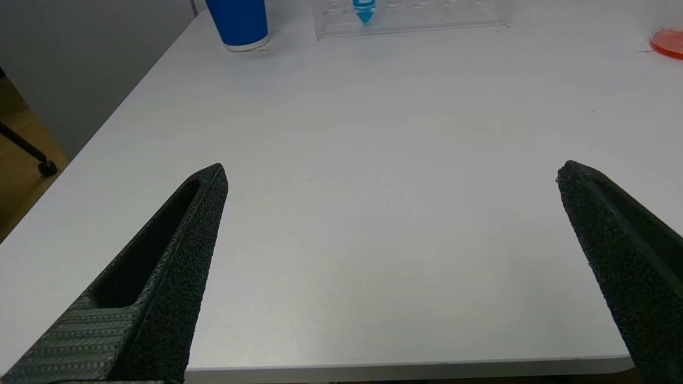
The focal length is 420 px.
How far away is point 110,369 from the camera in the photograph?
0.214ft

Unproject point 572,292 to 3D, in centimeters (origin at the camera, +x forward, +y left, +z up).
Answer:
(22.8, -12.9, -5.6)

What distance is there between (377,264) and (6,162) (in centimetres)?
213.6

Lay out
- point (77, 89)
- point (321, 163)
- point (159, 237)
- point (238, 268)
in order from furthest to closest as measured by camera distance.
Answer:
point (77, 89) > point (321, 163) > point (238, 268) > point (159, 237)

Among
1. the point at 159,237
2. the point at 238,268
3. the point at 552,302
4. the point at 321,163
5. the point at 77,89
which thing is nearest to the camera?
the point at 159,237

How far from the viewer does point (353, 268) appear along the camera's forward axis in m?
0.261

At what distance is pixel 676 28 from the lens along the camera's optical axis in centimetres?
40.1

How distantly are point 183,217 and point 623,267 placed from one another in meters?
0.098

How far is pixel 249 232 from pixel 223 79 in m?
0.246

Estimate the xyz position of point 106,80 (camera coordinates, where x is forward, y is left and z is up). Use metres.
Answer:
(0.853, 0.464, 0.222)

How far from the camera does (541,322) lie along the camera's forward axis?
0.714ft

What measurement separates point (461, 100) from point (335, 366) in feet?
0.882

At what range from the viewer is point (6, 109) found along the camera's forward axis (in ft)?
6.972

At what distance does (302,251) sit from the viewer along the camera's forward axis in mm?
276

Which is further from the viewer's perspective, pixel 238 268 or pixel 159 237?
pixel 238 268

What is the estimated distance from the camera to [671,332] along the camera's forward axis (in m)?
0.072

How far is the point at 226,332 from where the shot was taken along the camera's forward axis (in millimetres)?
240

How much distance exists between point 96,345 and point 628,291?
0.101m

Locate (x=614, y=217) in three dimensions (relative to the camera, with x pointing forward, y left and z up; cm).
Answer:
(9.2, -6.2, -0.6)

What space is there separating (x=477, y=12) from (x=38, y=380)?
57.5 cm

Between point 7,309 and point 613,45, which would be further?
point 613,45

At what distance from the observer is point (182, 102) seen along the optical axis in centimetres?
44.4
